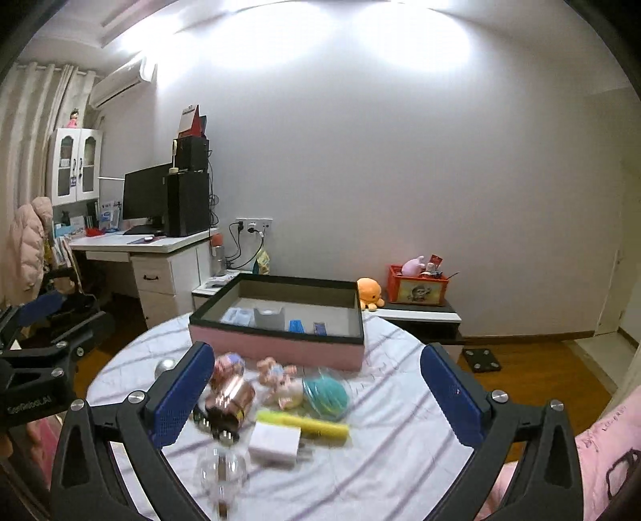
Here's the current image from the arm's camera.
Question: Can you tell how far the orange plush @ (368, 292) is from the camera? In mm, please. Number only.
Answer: 1221

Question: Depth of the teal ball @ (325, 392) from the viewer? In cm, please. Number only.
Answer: 26.4

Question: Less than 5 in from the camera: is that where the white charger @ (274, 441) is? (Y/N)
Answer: N

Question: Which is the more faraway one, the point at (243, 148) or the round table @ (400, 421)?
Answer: point at (243, 148)

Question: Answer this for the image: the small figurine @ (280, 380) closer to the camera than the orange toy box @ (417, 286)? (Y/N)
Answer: Y

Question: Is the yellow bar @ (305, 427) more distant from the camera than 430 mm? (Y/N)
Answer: N

